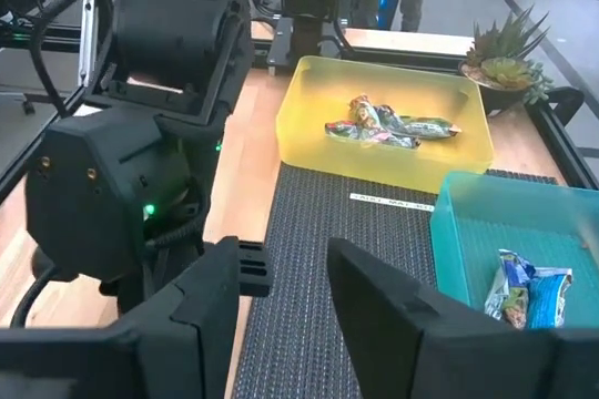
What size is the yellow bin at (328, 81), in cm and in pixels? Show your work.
Physical span ≈ 25.7 cm
Edges: (280, 110), (491, 141)
Span in the image = √((491 − 280)² + (141 − 110)²) = 213 px
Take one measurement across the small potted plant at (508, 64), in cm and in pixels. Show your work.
Physical span ≈ 11.3 cm
Edges: (499, 29), (518, 101)
Span in the image = √((518 − 499)² + (101 − 29)²) = 74 px
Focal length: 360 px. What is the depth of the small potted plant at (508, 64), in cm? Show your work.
Distance from the camera = focal length × physical span / span in the image = 360 × 11.3 / 74 = 55.0 cm
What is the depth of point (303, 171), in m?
0.478
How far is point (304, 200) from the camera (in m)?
0.446
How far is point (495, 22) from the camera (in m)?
0.535
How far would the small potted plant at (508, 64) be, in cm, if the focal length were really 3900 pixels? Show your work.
Distance from the camera = focal length × physical span / span in the image = 3900 × 11.3 / 74 = 595.5 cm
